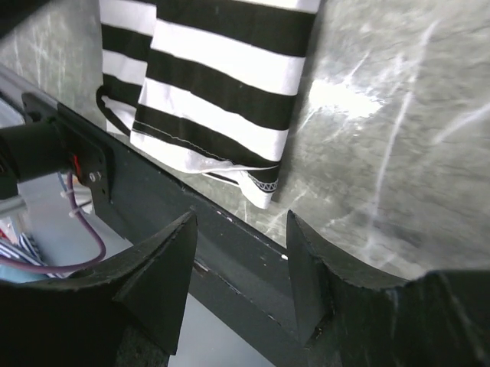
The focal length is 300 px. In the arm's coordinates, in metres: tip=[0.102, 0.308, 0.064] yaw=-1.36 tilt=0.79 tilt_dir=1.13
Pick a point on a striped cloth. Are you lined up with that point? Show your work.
Striped cloth: pixel (203, 73)
Where the gripper would land if it went straight down: (296, 184)
Gap right in the picture ≈ -0.061 m
Gap up in the picture ≈ 0.064 m
Picture right, in the arm's axes = (cos(yaw), sin(yaw)) = (cos(-1.36), sin(-1.36)) = (0.209, -0.978)
Picture up, in the arm's axes = (-sin(yaw), cos(yaw)) = (0.978, 0.209)
Move = gap right × picture right + gap up × picture up = -0.061 × (0.209, -0.978) + 0.064 × (0.978, 0.209) = (0.050, 0.073) m
Target = tip + move = (0.102, 0.308) + (0.050, 0.073) = (0.152, 0.381) m
Distance to move = √(0.050² + 0.073²) = 0.088 m
Lined up (within 0.02 m)? 0.088 ≥ 0.02, so no
